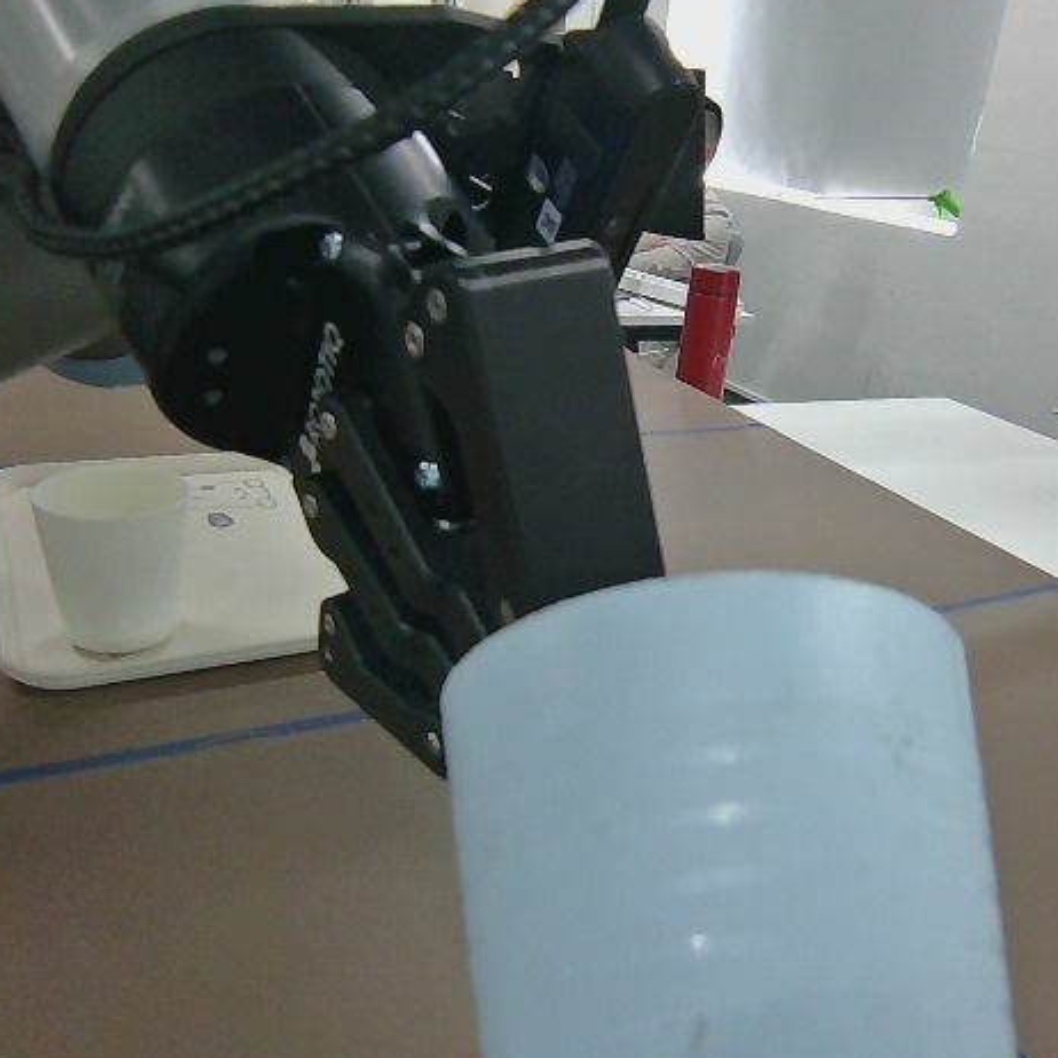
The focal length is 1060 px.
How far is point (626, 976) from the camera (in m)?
0.120
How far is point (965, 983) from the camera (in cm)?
12.4
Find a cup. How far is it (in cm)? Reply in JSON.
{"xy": [113, 518], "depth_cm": 52.3}
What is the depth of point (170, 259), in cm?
20.7
